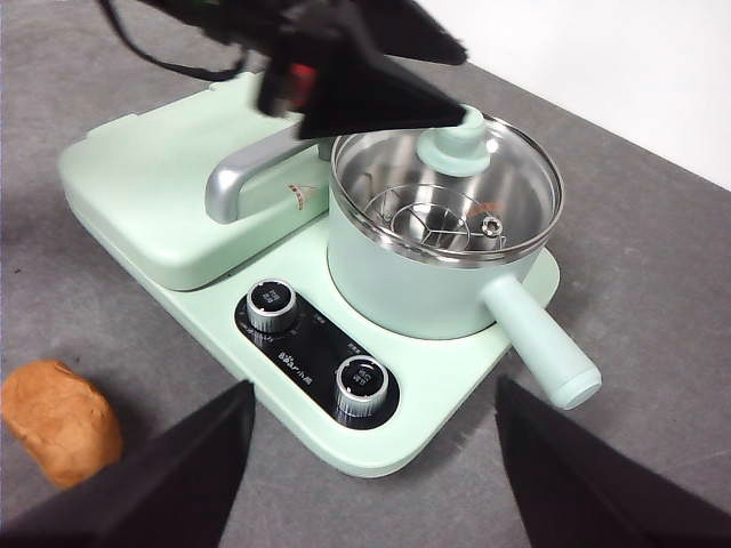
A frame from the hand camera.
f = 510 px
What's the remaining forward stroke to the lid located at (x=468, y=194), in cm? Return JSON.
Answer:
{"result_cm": 28.0}
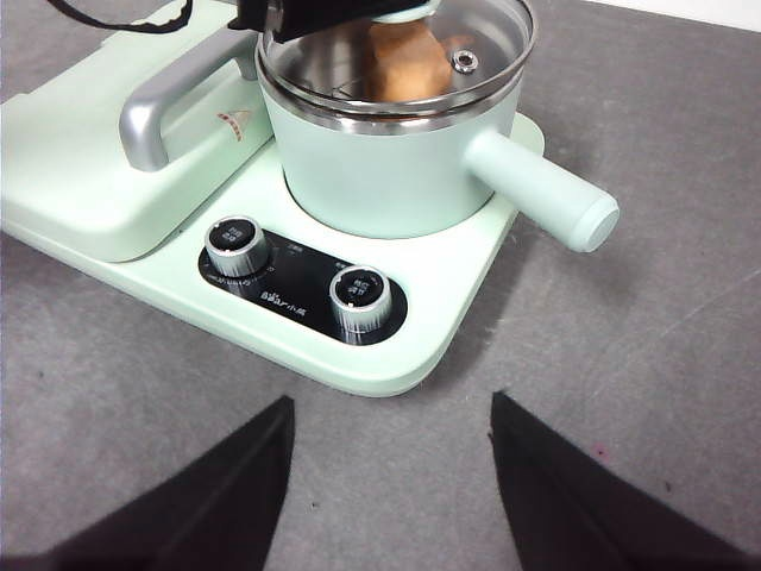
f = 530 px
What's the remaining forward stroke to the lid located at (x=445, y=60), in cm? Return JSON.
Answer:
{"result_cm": 24.1}
